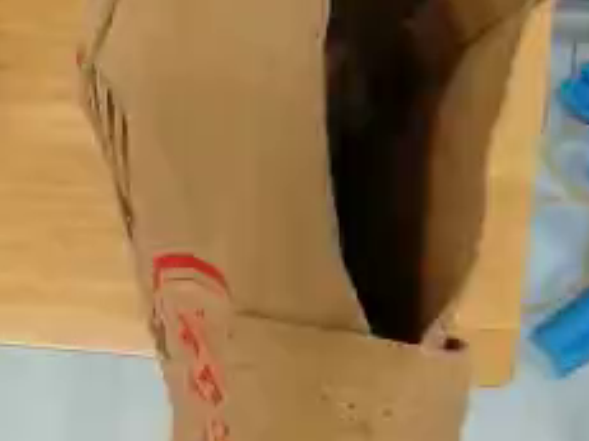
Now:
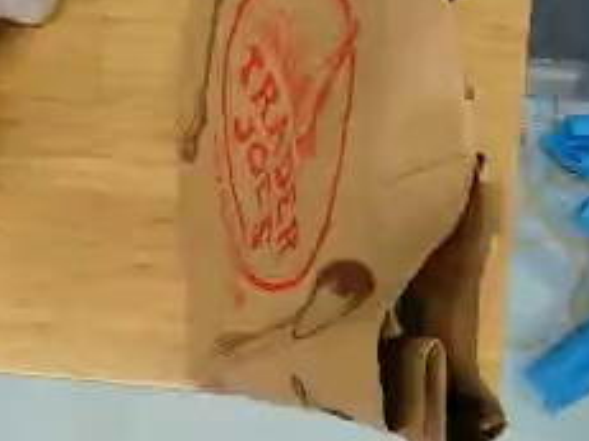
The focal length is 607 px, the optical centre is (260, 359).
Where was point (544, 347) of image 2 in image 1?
[557, 307]
